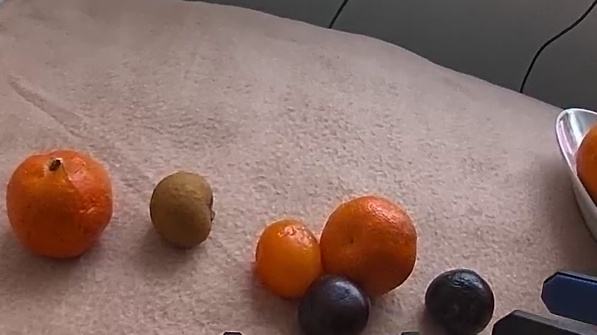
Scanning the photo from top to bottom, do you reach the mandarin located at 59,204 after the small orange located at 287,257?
no
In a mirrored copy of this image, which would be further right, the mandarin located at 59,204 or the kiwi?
the mandarin
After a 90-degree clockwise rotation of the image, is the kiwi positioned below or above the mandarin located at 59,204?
below
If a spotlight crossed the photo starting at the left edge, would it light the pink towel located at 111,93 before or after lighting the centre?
before
